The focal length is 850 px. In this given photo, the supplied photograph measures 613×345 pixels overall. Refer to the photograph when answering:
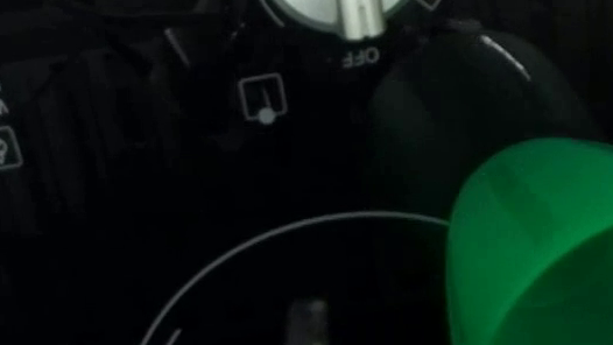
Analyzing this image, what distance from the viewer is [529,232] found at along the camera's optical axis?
0.547 ft

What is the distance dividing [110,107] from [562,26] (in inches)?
4.47

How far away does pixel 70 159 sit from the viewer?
0.716 feet

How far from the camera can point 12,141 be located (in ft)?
0.71

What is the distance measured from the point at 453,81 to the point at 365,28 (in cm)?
3.7

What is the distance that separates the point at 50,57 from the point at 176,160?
0.04 meters

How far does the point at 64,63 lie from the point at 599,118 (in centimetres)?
13.6

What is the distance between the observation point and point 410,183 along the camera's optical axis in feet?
0.74

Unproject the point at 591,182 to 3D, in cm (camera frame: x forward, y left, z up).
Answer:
(17.1, -5.7, -0.2)

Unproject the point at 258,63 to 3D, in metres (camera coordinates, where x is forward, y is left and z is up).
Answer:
(0.213, 0.012, 0.026)

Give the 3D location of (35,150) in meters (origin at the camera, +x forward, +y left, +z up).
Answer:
(0.217, 0.068, 0.005)

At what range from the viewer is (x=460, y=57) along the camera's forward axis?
0.22 metres

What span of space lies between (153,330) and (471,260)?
0.10m

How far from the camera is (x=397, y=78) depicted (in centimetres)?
21.6

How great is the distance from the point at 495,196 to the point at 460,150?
2.9cm

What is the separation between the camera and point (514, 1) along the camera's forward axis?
21.2 centimetres

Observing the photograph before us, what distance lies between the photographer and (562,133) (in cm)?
22.3

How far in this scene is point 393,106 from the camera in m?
0.22
